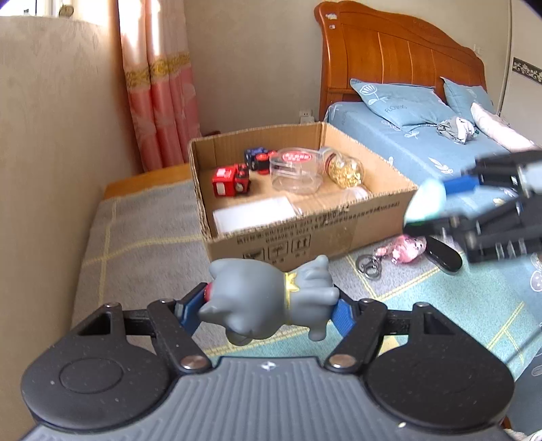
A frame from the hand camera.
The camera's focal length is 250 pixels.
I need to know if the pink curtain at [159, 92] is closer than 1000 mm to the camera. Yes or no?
yes

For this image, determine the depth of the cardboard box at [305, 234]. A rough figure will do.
around 240 mm

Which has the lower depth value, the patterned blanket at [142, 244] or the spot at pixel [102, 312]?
the spot at pixel [102, 312]

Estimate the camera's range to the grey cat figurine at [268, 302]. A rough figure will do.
around 120 mm

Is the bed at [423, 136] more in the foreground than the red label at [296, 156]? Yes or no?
no

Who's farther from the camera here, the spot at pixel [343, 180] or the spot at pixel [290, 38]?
the spot at pixel [290, 38]

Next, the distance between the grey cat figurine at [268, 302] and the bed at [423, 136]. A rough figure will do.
around 1145 mm

